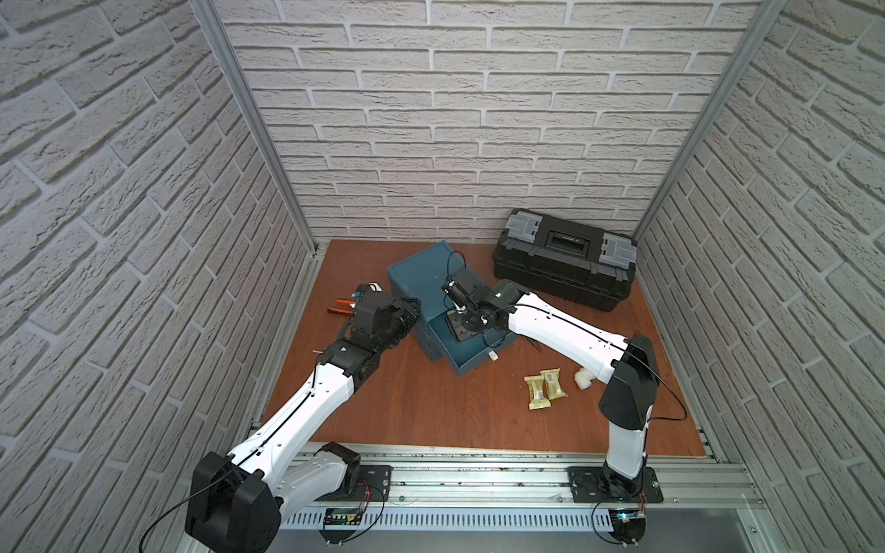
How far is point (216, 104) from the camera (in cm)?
76.3
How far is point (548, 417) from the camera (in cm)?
85.6
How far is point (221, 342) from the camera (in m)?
0.79
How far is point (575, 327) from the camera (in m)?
0.53
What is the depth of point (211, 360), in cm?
75.9
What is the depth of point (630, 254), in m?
0.98
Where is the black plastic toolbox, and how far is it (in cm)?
(569, 259), 97.0 cm
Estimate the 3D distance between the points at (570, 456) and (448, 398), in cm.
33.1
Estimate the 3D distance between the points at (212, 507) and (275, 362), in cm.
60.9
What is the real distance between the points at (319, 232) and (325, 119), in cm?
43.0
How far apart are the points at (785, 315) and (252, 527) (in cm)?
97.6
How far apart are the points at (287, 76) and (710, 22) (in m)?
0.99
